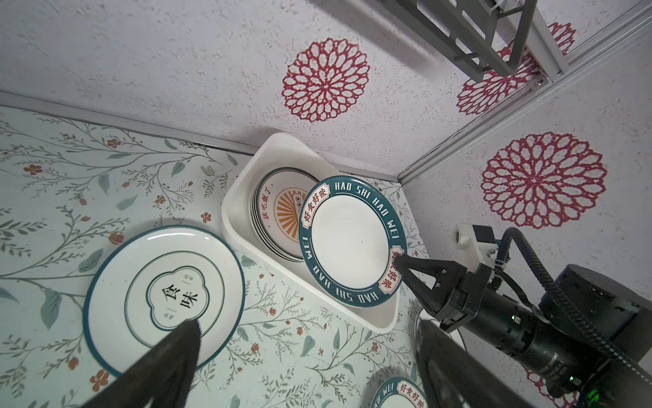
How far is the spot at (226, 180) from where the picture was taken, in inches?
~16.9 in

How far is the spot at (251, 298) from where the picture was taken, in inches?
~14.2 in

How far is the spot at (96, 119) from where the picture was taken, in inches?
~14.4 in

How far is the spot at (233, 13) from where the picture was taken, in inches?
~11.8 in

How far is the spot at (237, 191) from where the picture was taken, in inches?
~14.0 in

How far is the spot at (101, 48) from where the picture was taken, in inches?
~11.9 in

